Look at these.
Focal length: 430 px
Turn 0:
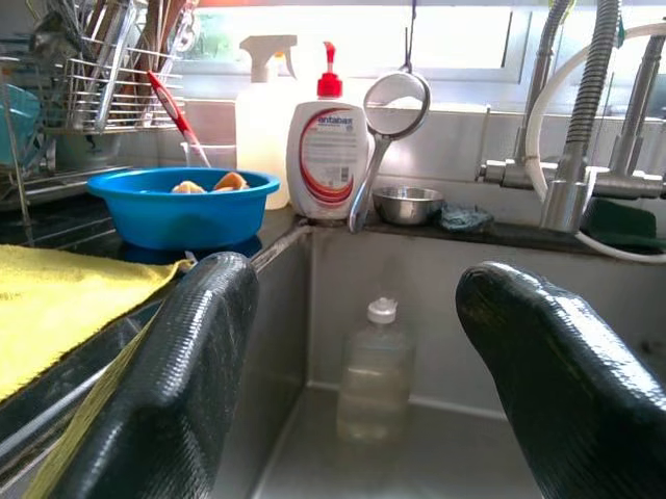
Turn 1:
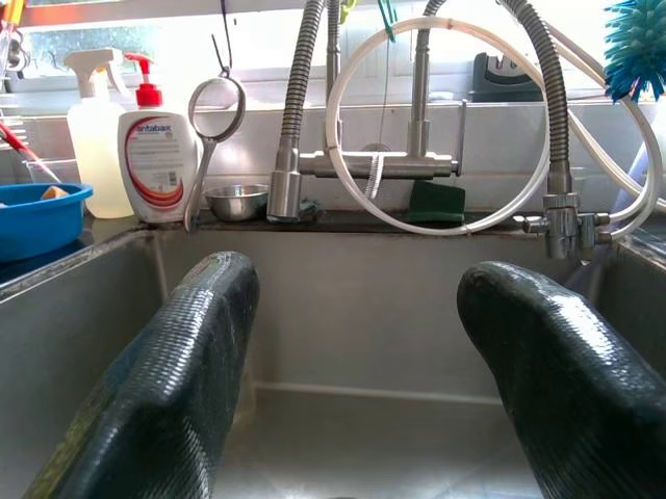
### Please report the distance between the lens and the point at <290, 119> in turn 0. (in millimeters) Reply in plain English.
About 469 millimetres from the camera.

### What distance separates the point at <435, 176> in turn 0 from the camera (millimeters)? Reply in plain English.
Somewhere near 500 millimetres.

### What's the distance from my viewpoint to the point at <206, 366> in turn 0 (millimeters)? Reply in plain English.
Depth: 64 millimetres.

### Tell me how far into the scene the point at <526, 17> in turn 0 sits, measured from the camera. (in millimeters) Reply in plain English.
Somewhere near 510 millimetres.

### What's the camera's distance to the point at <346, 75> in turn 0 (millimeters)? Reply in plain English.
I'd estimate 498 millimetres.

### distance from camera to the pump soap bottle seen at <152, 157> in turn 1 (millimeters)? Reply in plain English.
Its depth is about 480 millimetres.

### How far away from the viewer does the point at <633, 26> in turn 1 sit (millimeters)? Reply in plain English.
I'd estimate 301 millimetres.

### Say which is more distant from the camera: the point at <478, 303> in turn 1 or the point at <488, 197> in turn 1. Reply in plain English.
It's the point at <488, 197> in turn 1.

